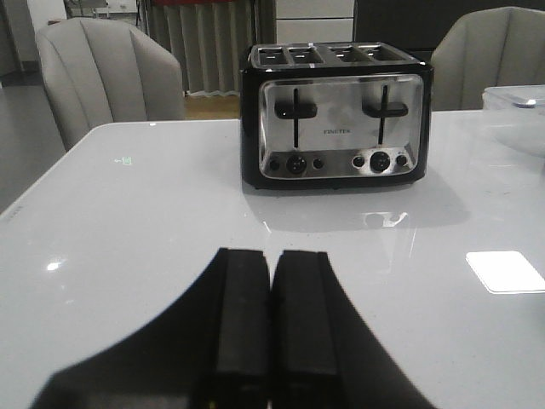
Width-wise, the toaster seen at x=335, y=112 comes in at 9.8 inches.
Looking through the camera, the toaster seen at x=335, y=112 is about 21.6 inches away.
